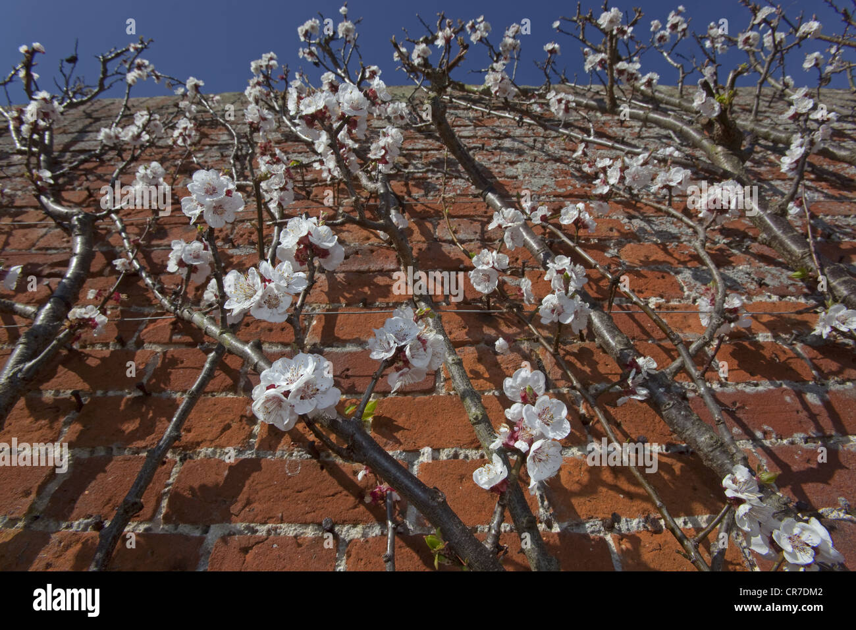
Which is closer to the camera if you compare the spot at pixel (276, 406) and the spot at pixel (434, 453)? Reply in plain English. the spot at pixel (276, 406)
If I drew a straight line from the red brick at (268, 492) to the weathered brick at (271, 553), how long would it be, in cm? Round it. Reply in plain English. My estimate is 7 centimeters.
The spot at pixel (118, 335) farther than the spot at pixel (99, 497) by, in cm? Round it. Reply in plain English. The spot at pixel (118, 335) sits 18 centimeters further back.
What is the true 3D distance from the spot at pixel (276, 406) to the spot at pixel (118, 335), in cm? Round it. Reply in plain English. Close to 40 centimeters.
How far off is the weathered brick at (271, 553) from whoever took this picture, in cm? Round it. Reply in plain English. Maybe 51 centimeters.
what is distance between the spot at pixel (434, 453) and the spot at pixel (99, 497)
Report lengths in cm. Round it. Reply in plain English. They're about 38 centimeters apart.
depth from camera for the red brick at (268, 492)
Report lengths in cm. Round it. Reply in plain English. That's 55 centimeters.
